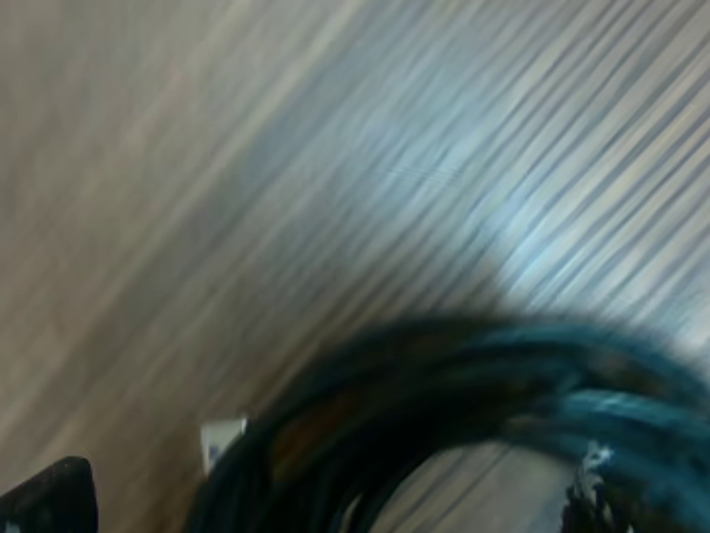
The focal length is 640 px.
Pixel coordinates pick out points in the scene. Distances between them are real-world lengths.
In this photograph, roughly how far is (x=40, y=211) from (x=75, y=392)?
1.83 inches

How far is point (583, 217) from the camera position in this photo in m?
0.14

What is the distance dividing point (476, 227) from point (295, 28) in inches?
2.52

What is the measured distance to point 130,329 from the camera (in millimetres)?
156

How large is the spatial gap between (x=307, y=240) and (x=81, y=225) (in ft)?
0.19

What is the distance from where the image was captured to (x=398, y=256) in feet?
0.49

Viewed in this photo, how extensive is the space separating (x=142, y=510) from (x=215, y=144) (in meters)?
0.09

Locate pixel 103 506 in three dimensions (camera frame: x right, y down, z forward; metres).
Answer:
(-0.062, 0.059, 0.155)

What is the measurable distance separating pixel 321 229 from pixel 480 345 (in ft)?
0.15

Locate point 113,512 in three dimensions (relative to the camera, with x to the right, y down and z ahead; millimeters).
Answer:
(-60, 61, 155)

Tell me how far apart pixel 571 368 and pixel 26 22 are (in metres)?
0.16

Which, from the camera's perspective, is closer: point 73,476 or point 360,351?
point 73,476

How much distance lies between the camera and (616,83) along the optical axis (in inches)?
5.64

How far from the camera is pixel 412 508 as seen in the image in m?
0.15

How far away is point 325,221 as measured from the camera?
150mm

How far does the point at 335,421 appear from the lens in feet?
0.47

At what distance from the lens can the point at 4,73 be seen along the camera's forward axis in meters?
0.16

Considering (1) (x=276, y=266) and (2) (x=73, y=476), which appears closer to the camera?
(2) (x=73, y=476)

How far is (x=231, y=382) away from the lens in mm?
152

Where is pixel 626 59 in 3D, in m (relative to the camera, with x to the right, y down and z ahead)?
(0.060, -0.046, 0.143)
